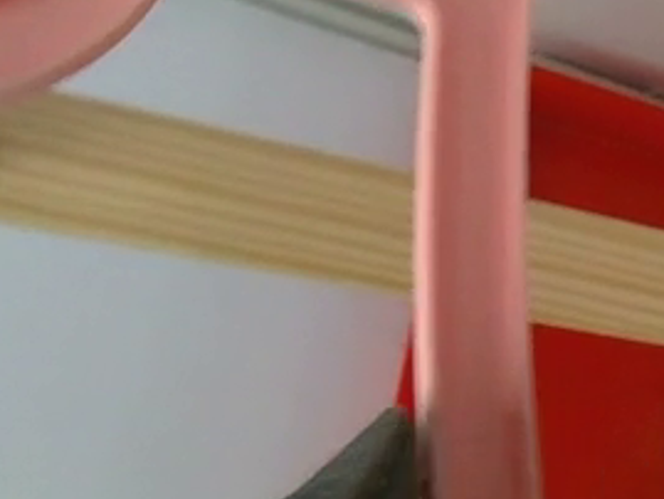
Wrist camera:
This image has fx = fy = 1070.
> Which is the more distant of point [497, 337] and point [655, 371]?
point [655, 371]
> Which is nearer in depth, point [645, 450] or point [95, 104]?
point [95, 104]
> What's the z-distance of point [270, 112] from the camera in millimeters?
801 millimetres
> How far off is point [440, 307] from whoever took this picture in millimeters?
124 millimetres
> what is distance of point [260, 223] to the camera
(Unit: millimeters)
403 millimetres
